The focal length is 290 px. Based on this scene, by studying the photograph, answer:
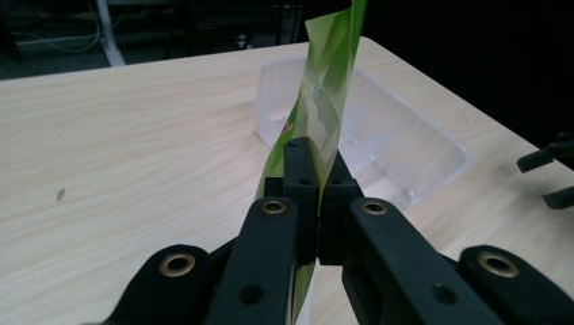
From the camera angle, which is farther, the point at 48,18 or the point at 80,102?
the point at 48,18

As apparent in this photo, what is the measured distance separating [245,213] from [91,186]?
0.527 feet

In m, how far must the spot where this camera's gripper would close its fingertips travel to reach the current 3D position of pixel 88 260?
0.244

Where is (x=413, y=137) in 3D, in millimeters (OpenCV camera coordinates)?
(155, -31, 359)

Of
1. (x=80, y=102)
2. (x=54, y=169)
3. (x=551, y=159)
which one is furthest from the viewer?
(x=551, y=159)

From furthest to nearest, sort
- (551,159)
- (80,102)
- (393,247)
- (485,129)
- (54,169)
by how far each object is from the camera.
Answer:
(485,129) → (551,159) → (80,102) → (54,169) → (393,247)

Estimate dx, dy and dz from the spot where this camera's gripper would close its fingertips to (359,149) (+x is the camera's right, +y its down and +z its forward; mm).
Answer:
(78, -18, 246)

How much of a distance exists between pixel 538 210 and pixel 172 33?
1418mm

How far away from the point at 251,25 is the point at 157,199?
1093 millimetres

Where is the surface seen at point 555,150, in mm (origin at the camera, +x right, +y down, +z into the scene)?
(370, -16, 402)

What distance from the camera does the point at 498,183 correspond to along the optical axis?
0.442 meters

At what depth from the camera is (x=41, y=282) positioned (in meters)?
0.233

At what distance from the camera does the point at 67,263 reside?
0.247 metres

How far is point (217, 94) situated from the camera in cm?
45.3

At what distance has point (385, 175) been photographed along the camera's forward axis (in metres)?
0.399

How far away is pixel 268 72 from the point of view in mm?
371

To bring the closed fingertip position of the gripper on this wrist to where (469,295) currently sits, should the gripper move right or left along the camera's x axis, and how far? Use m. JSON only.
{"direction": "right", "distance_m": 0.021}

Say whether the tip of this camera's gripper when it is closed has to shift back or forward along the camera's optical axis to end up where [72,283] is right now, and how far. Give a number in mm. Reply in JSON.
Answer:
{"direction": "forward", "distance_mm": 126}

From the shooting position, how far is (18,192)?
279mm

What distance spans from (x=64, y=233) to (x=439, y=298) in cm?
31.3

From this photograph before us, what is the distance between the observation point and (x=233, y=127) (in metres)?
0.406

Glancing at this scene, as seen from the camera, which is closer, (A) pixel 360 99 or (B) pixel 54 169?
(B) pixel 54 169

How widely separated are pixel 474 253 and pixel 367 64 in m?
0.634

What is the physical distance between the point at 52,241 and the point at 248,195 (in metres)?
0.183

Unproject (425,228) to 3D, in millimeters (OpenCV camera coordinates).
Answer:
(166, 78, 351)

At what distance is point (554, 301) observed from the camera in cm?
5.0
